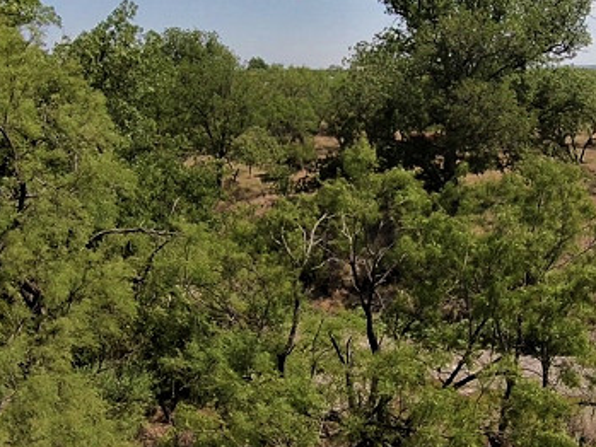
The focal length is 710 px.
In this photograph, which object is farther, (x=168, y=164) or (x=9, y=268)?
(x=168, y=164)

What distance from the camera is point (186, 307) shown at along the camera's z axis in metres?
13.2

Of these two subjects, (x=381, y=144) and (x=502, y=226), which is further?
(x=381, y=144)

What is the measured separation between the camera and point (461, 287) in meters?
12.1

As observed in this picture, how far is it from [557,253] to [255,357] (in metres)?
5.43

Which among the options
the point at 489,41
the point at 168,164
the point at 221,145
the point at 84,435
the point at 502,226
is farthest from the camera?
the point at 221,145

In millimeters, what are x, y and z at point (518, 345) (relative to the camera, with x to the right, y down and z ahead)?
(3722, 2040, 11875)

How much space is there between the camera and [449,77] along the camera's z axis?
103 feet

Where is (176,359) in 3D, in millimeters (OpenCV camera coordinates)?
(-2135, 2400, 12927)

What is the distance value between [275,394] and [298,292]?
2.44 metres

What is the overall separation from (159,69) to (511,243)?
588 inches

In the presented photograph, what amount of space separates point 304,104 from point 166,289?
3267 centimetres

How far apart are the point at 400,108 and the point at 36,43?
17875 millimetres

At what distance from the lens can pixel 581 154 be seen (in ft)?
156

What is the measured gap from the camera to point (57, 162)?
522 inches

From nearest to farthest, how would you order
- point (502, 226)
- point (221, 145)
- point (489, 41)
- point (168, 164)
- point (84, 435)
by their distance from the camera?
point (84, 435) < point (502, 226) < point (168, 164) < point (489, 41) < point (221, 145)

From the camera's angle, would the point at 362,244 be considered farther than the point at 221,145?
No

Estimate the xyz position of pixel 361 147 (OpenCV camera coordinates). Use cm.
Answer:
(125, -149, 1369)

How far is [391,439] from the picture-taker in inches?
426

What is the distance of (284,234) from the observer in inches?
510

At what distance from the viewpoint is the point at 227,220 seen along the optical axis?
51.9 ft

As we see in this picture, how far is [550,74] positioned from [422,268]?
26.3m

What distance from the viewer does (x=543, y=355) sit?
11.6 m
